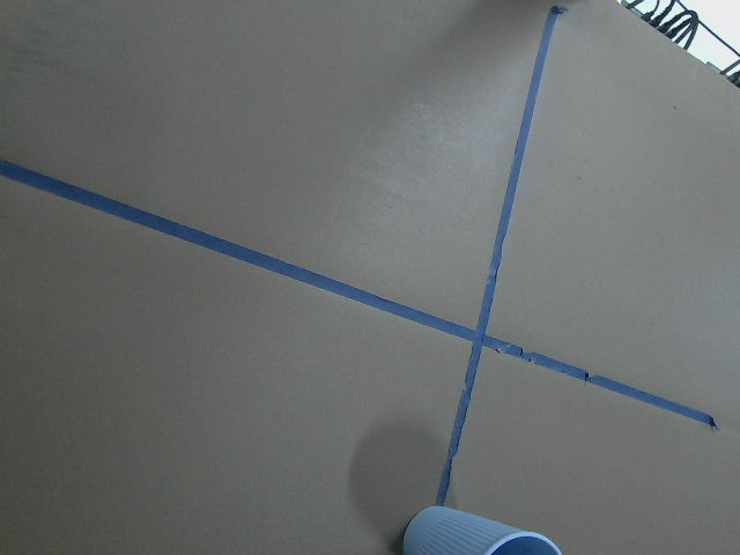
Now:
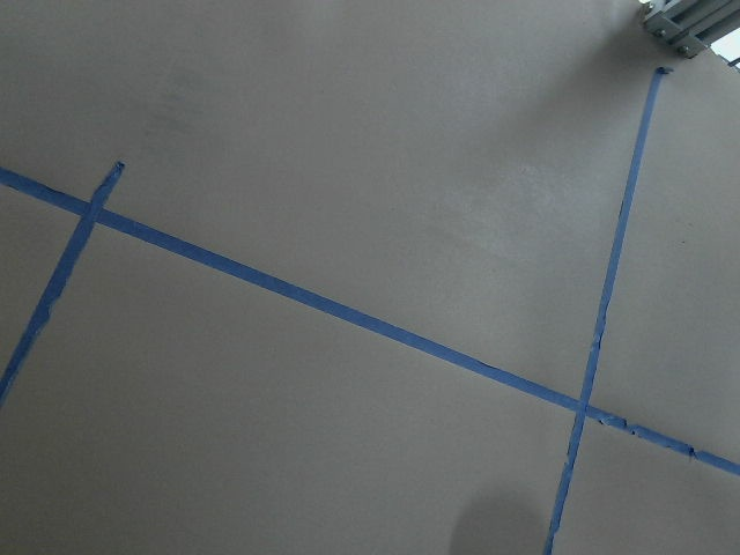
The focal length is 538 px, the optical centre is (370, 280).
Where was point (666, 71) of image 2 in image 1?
[561, 10]
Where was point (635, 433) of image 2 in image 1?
[531, 360]
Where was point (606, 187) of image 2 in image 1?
[501, 125]
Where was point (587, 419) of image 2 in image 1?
[484, 348]
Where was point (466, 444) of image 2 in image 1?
[364, 375]
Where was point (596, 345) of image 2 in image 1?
[492, 278]
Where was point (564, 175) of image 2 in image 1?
[459, 113]
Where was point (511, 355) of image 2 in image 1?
[408, 289]
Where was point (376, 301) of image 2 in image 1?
[267, 238]
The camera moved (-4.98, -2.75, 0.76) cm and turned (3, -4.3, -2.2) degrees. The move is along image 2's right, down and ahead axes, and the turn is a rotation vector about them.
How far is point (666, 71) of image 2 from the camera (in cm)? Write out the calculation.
Same point in image 1: (561, 10)
Lens distortion: small
Corrected for the turn = (561, 10) rotated by (-3, 4.3, 2.2) degrees = (612, 45)
Disparity in x = 612 − 666 = -54 px
Pixels from centre = 612 − 370 = 242 px
Depth = (focal length × move right − pixels from centre × move ahead) / disparity = (538 × (-4.98) − 242 × 0.76) / (-54) = (-2679.24 − 183.92) / (-54) = -2863.16 / (-54) = 53.0 cm
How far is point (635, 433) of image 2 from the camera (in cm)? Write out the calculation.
Same point in image 1: (531, 360)
Lens distortion: small
Corrected for the turn = (531, 360) rotated by (-3, 4.3, 2.2) degrees = (574, 399)
Disparity in x = 574 − 635 = -61 px
Pixels from centre = 574 − 370 = 204 px
Depth = (focal length × move right − pixels from centre × move ahead) / disparity = (538 × (-4.98) − 204 × 0.76) / (-61) = (-2679.24 − 155.04) / (-61) = -2834.28 / (-61) = 46.5 cm
